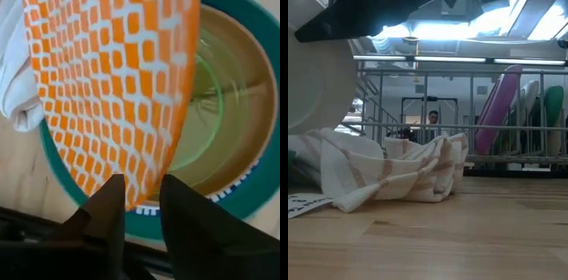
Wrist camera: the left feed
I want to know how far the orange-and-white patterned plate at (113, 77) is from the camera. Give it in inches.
5.3
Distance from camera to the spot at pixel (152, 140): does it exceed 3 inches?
yes
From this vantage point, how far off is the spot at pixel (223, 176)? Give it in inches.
10.7
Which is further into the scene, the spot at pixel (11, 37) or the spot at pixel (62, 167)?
spot at pixel (62, 167)
